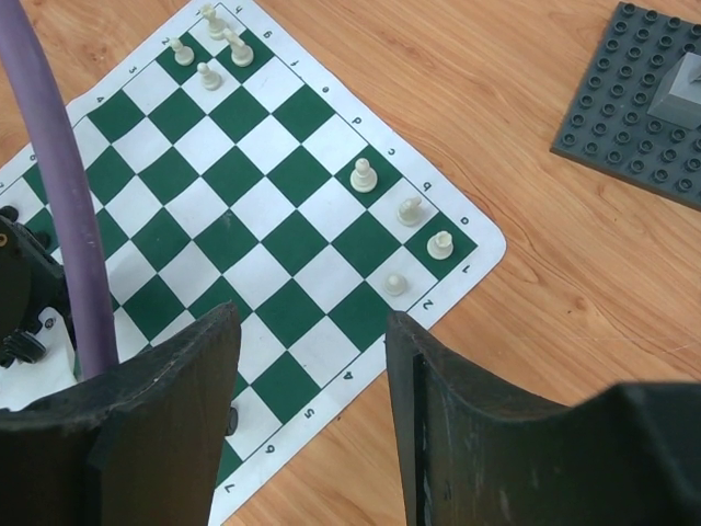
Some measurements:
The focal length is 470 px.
The image puts point [254, 160] at a depth of 36.2 cm.
By my estimate, point [382, 378] is 32.6 cm from the camera.
Straight-line distance, point [198, 287] to point [216, 237]: 4.0 cm.
Point [163, 186] lies at roughly 36.3 cm from the camera.
The camera sees point [454, 102] at a depth of 35.9 cm.
Point [198, 287] lies at roughly 34.6 cm from the camera.
